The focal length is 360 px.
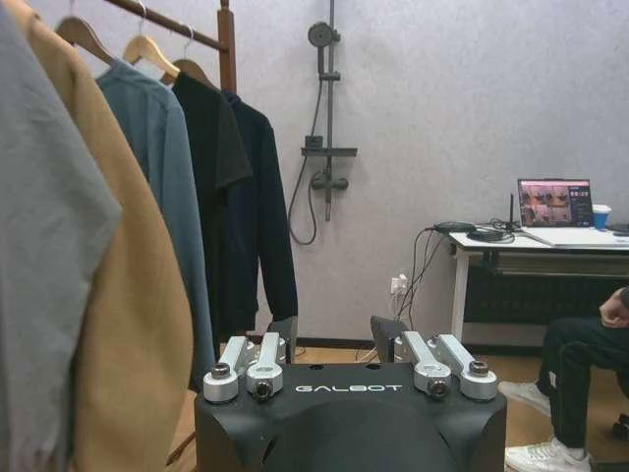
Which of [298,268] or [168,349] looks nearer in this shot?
[168,349]

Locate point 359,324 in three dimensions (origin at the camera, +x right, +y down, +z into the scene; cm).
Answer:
(29.3, 53.7, 208.9)

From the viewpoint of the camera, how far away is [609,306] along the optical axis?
1134mm

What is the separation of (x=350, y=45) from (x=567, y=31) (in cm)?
104.4

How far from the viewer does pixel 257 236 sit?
1056 mm

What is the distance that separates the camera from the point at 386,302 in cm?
204.7

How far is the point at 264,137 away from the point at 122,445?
78.0 centimetres

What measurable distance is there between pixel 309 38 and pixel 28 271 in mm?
1572

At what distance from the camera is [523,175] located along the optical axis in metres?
1.862

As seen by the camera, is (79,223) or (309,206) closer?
(79,223)

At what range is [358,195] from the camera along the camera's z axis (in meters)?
1.924

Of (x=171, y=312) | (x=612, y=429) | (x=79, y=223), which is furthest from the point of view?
(x=612, y=429)

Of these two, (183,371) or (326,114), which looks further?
(326,114)

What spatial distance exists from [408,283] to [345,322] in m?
0.426

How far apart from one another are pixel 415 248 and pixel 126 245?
1699 millimetres

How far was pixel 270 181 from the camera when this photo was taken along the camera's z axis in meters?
1.026

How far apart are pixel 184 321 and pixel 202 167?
1.271 feet

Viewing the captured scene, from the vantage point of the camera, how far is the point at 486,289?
5.900ft

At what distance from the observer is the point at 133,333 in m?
0.496

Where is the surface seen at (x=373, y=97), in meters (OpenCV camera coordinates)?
(0.330, -0.683, 1.813)

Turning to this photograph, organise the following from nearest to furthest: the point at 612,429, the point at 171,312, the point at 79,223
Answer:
1. the point at 79,223
2. the point at 171,312
3. the point at 612,429

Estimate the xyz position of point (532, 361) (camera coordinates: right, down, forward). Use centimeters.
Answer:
(127.2, 73.8, 201.9)

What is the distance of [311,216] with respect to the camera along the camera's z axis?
1.970 m
